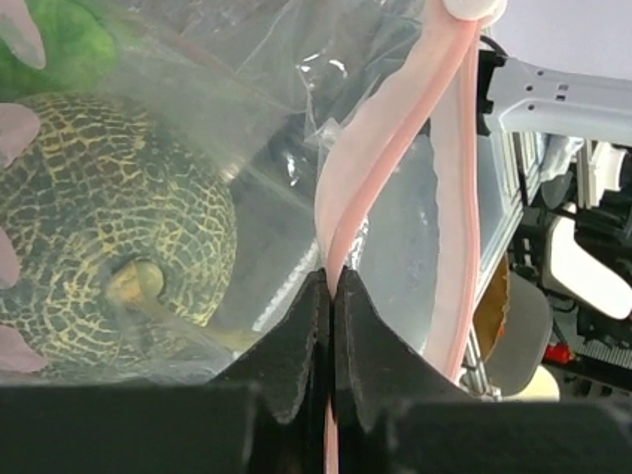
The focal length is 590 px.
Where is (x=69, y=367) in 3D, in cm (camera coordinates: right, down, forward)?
(-10.2, 5.4, 24.9)

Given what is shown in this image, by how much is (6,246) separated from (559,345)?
4626 mm

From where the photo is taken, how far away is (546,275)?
3.207 metres

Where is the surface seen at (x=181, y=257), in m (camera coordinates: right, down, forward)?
(-0.058, 0.008, 0.256)

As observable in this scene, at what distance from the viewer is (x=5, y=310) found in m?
0.235

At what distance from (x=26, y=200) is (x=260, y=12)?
32.5cm

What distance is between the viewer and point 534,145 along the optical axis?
1147 mm

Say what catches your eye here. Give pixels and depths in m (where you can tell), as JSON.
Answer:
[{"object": "pink zipper", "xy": [398, 131]}, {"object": "netted melon", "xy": [78, 228], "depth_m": 0.236}]

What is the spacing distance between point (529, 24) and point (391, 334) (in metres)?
0.849

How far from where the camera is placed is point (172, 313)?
25.8 centimetres

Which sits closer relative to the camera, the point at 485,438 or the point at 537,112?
the point at 485,438

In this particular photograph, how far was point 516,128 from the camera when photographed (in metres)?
0.551

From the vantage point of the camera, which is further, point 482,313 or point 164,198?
point 482,313

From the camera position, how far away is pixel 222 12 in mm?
467

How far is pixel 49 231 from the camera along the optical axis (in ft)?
0.766

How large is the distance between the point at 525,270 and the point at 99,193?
148.00 inches

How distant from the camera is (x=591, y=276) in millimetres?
3181

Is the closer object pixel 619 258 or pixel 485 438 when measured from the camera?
pixel 485 438
